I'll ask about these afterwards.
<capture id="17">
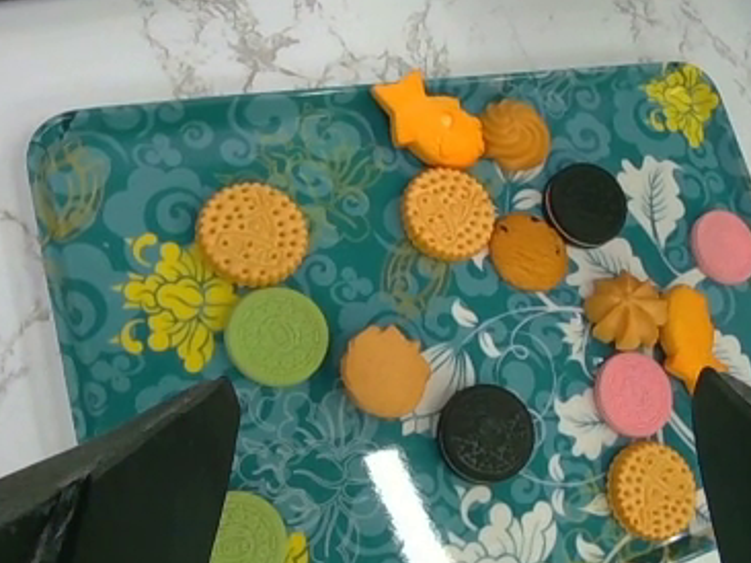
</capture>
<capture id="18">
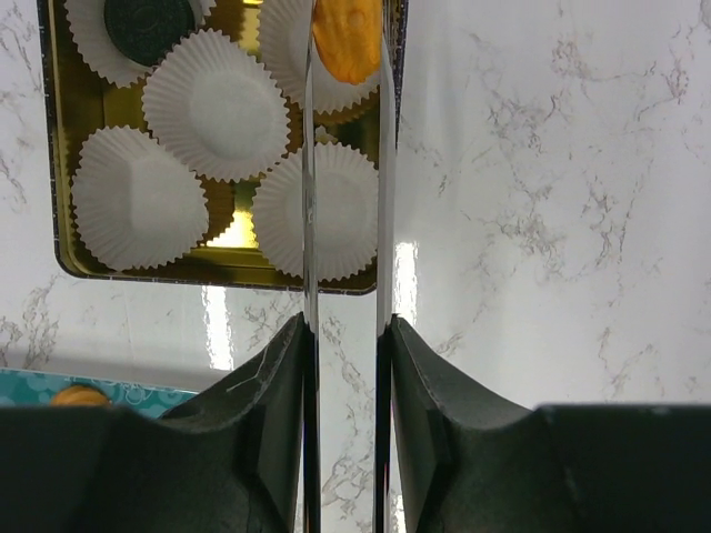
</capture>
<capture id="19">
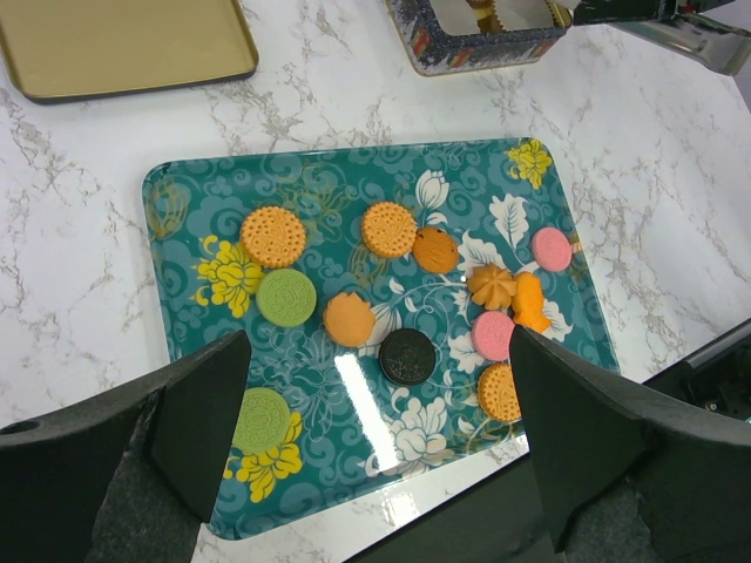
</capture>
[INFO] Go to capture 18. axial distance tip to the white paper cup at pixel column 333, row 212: 0.09 m
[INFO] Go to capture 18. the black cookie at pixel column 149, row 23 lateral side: left
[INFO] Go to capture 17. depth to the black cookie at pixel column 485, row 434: 0.37 m
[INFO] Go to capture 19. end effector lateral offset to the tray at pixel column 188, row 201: left by 0.14 m
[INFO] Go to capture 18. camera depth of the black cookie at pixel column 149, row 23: 0.23 m
